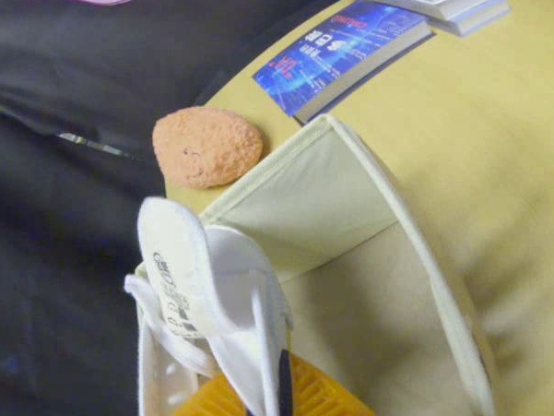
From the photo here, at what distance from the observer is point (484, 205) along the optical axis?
230 millimetres

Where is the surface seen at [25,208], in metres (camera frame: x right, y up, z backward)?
(-0.489, 0.021, -0.442)

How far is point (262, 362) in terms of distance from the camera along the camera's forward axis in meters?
0.102

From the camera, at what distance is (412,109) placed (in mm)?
312

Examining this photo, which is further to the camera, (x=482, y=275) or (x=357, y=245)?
(x=357, y=245)

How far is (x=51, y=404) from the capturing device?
0.260 metres

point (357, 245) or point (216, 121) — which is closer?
point (357, 245)

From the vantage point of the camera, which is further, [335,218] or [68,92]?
[68,92]

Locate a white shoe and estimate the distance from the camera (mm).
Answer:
(264, 413), 84 mm

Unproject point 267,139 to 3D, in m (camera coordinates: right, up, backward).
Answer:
(-0.013, 0.118, -0.442)

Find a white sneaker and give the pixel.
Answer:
(218, 307)

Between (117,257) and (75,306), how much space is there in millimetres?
180

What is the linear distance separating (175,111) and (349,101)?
501mm

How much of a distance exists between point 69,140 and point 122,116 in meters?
0.152

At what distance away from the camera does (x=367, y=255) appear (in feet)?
0.913

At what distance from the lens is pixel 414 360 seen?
0.210m

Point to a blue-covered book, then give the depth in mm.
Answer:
(338, 53), 369 mm

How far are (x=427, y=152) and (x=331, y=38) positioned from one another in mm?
267

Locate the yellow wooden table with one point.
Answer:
(531, 179)

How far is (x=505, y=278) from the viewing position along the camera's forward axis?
0.195 metres

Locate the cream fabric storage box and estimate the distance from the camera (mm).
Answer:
(375, 287), 261 mm

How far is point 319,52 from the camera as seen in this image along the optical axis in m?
0.395
